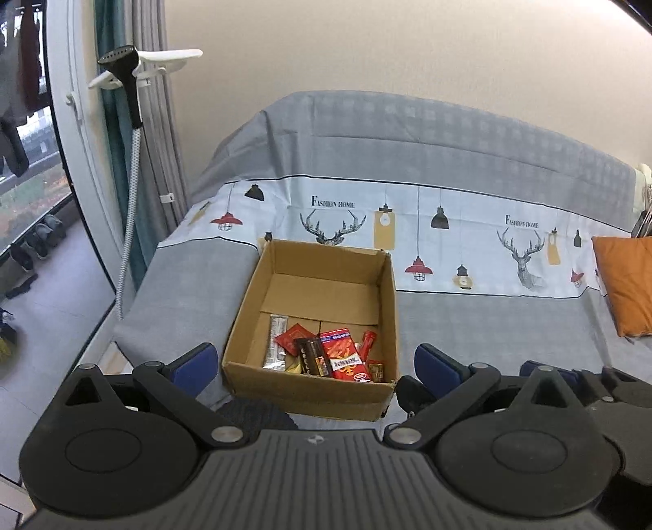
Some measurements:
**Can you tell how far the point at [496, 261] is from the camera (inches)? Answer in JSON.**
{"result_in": 31.9}

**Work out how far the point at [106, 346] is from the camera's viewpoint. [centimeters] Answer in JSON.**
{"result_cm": 104.8}

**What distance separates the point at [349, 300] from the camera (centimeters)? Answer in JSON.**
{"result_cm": 70.3}

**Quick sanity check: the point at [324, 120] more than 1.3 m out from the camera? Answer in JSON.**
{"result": false}

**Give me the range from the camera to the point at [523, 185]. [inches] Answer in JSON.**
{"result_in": 31.0}

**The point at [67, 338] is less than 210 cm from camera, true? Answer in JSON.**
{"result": true}

